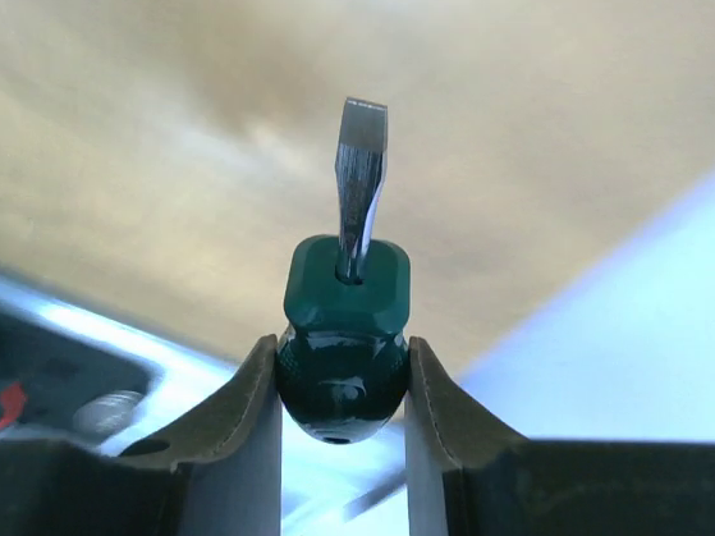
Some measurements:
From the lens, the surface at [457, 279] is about 10.3 inches away.
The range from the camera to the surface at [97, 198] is 7.9 inches.
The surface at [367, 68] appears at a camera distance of 7.4 inches.
